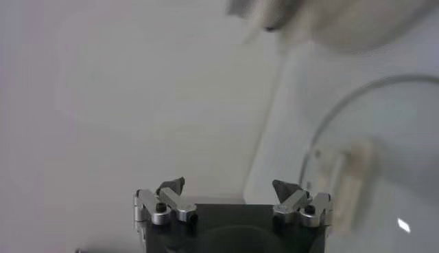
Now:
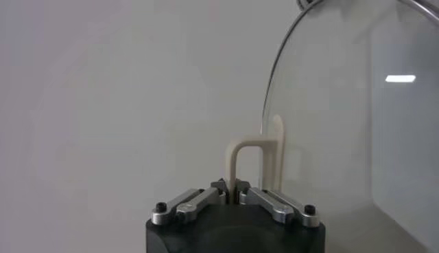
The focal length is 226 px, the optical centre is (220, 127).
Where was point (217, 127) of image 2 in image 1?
[131, 89]
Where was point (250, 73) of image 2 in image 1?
[177, 52]
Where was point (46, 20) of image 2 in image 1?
out of view
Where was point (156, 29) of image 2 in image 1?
out of view
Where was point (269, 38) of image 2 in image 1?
[202, 30]
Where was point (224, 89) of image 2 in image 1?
[149, 58]
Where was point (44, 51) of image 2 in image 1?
out of view
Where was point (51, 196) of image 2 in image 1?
out of view
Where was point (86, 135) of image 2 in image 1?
out of view
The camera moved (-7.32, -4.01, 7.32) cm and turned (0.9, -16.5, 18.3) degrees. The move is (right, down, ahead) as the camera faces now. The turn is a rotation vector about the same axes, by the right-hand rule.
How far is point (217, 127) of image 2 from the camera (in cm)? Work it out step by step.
In image 1: (131, 89)
Lens distortion: small
Corrected for the turn = (131, 89) rotated by (-0.9, 16.5, -18.3) degrees = (193, 113)
Shift in x = 193 - 217 = -24 px
Pixels from centre = 193 - 220 = -27 px
Depth = (focal length · move right - pixels from centre · move ahead) / shift = (226 · (-7.32) - (-27) · 7.32) / (-24) = (-1654.32 - (-197.64)) / (-24) = -1456.68 / (-24) = 60.7 cm
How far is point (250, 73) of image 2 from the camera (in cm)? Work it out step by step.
In image 1: (177, 52)
Lens distortion: small
Corrected for the turn = (177, 52) rotated by (-0.9, 16.5, -18.3) degrees = (221, 64)
Shift in x = 221 - 250 = -29 px
Pixels from centre = 221 - 220 = 1 px
Depth = (focal length · move right - pixels from centre · move ahead) / shift = (226 · (-7.32) - 1 · 7.32) / (-29) = (-1654.32 - 7.32) / (-29) = -1661.64 / (-29) = 57.3 cm
